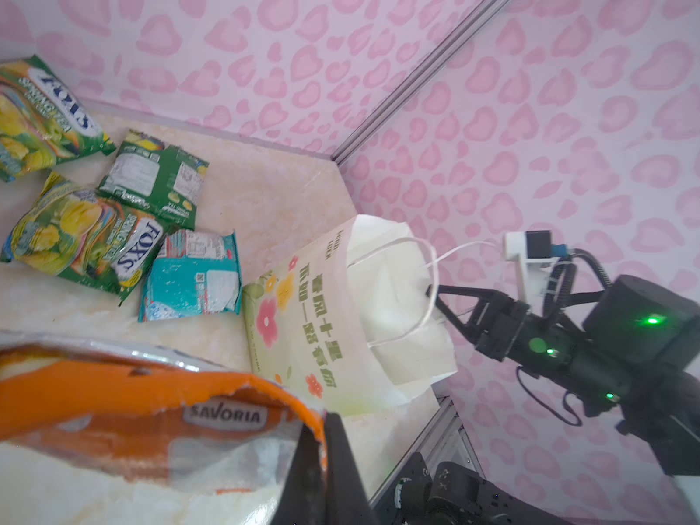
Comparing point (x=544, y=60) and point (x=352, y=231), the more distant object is point (x=544, y=60).
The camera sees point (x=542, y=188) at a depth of 67.2 cm.
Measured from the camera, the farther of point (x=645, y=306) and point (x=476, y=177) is point (x=476, y=177).
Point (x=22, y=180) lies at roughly 32.3 cm from the camera.
